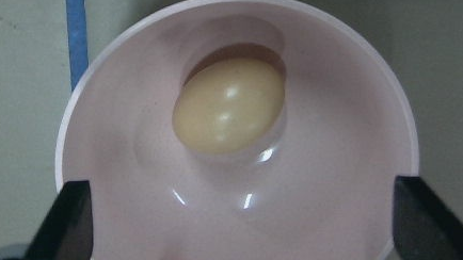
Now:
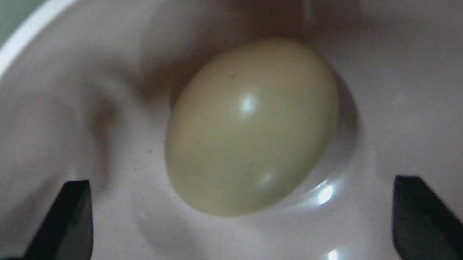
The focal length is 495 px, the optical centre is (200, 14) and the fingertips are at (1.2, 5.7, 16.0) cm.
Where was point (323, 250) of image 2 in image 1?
[241, 191]
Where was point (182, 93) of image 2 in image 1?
[201, 71]
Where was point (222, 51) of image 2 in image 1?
[232, 57]
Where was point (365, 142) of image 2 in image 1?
[287, 137]
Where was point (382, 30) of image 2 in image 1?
[316, 80]
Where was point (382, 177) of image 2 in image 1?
[292, 160]
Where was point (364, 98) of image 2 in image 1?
[297, 114]
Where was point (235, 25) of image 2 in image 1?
[244, 46]
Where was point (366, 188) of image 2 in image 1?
[281, 163]
